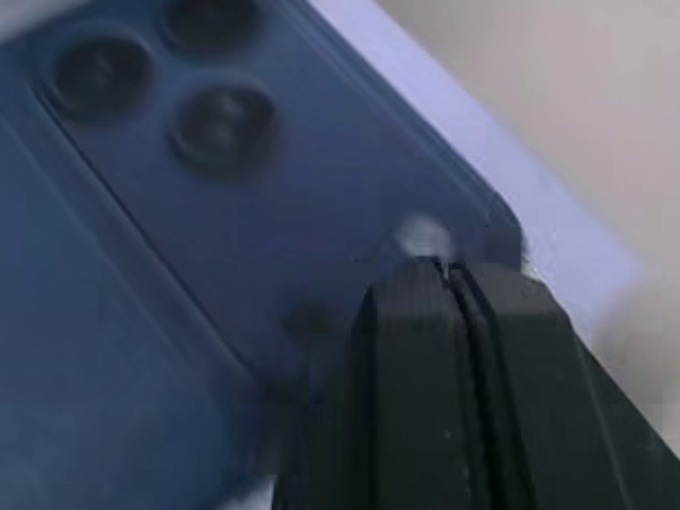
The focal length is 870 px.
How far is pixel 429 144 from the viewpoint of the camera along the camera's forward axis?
5.09 inches

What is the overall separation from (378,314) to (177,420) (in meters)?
0.035

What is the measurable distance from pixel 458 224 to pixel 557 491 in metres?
0.064

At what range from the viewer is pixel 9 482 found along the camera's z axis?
0.096m

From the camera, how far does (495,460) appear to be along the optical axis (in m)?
0.064

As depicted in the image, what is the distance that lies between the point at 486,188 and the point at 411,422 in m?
0.074

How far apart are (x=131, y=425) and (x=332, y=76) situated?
0.063m

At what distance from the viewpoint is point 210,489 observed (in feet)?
0.315

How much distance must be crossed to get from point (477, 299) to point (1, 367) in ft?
0.189

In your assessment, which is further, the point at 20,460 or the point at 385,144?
the point at 385,144

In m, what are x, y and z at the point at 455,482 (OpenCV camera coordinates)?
(0.008, 0.016, 0.062)

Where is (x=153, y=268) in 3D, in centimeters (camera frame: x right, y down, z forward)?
(-2.3, 0.2, 11.1)

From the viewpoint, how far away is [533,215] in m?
0.129

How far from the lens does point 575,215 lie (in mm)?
131

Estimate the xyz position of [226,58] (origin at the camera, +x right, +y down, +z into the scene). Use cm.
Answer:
(-1.7, -3.0, 13.3)

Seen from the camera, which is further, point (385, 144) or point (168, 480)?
point (385, 144)

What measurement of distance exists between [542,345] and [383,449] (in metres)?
0.018

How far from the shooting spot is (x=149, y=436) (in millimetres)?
99

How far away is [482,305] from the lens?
79 millimetres

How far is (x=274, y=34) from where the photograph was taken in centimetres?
13.8
